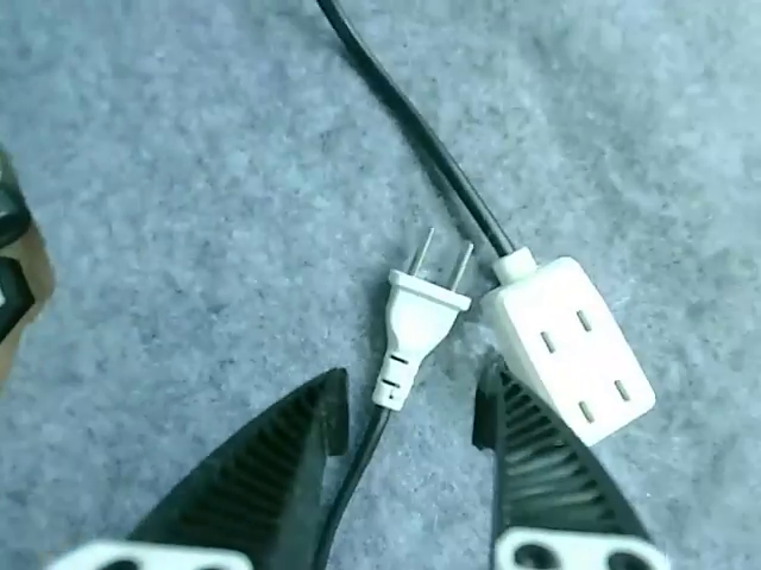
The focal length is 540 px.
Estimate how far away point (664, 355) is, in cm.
16.8
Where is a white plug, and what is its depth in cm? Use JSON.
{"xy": [419, 314], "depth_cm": 15.1}
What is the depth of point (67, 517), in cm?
14.3
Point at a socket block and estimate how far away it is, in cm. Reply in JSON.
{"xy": [570, 347], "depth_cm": 14.4}
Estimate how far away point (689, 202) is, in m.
0.17
